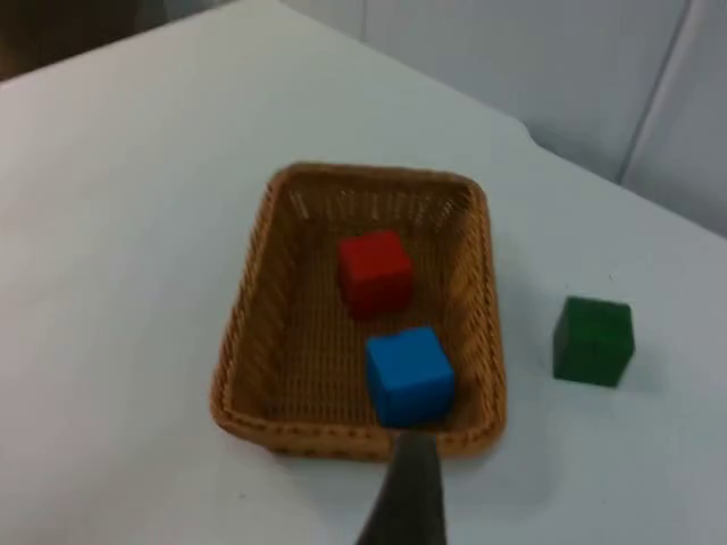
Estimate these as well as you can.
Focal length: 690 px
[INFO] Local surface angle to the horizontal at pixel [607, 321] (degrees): 0
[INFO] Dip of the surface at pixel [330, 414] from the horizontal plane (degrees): 4
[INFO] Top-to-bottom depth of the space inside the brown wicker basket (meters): 0.06
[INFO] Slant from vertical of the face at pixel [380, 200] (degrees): 16
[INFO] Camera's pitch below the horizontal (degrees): 44
